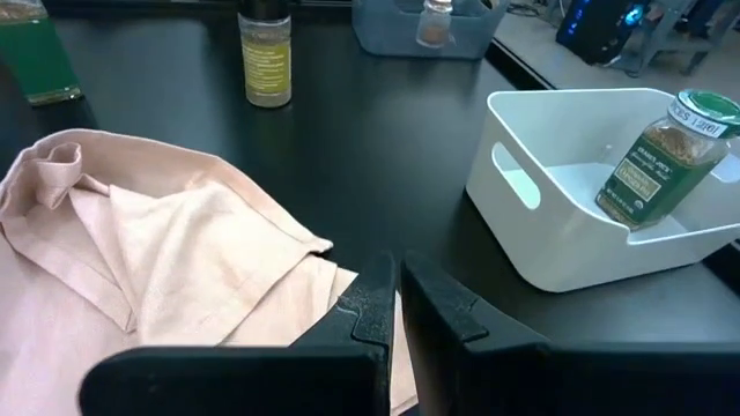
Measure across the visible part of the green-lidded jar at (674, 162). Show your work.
Real size ≈ 5.5 cm
Edges: (643, 131), (697, 184)
Apparent size = √((697 - 643)² + (184 - 131)²) = 76 px
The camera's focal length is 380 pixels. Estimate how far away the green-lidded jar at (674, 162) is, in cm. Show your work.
Distance = focal length × real size / apparent size = 380 × 5.5 / 76 = 27.5 cm
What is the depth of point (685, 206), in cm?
32.1
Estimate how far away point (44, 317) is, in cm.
19.8
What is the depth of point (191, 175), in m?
0.273
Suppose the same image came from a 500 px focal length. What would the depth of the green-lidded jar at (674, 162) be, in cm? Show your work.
Distance = focal length × real size / apparent size = 500 × 5.5 / 76 = 36.2 cm
